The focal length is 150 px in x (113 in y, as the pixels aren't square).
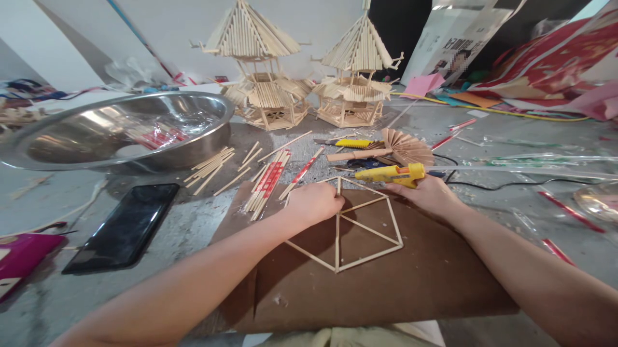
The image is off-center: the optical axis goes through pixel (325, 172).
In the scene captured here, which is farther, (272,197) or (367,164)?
(367,164)

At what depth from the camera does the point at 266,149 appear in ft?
1.235

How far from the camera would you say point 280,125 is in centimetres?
44.5

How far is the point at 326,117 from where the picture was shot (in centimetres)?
47.2

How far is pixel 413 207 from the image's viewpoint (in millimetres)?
269

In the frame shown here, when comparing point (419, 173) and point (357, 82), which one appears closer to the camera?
point (419, 173)

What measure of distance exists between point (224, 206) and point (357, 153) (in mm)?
282

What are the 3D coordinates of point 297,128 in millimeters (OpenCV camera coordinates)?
(-81, -170, 448)

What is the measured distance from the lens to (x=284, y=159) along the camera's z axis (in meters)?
0.351

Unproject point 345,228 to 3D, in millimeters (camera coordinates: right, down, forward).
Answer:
(33, 119, 245)

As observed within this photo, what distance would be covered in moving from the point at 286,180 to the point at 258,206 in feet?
0.267

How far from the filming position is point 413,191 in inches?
9.07

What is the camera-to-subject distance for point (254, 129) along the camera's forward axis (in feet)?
1.438

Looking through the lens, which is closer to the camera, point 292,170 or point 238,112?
point 292,170

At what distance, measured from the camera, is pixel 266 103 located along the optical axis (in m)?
0.358

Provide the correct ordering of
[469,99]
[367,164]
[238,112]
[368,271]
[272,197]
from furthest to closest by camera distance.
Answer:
[469,99] > [238,112] > [367,164] > [272,197] > [368,271]

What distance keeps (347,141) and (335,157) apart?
10.7cm

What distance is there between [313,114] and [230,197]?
1.324 feet

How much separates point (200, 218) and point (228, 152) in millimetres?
200

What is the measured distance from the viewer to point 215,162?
0.343 meters

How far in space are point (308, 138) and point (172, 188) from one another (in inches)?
12.59

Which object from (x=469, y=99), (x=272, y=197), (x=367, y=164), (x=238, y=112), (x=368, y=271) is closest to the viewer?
(x=368, y=271)

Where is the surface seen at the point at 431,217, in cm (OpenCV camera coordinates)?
(17.8, 10.2, 25.6)
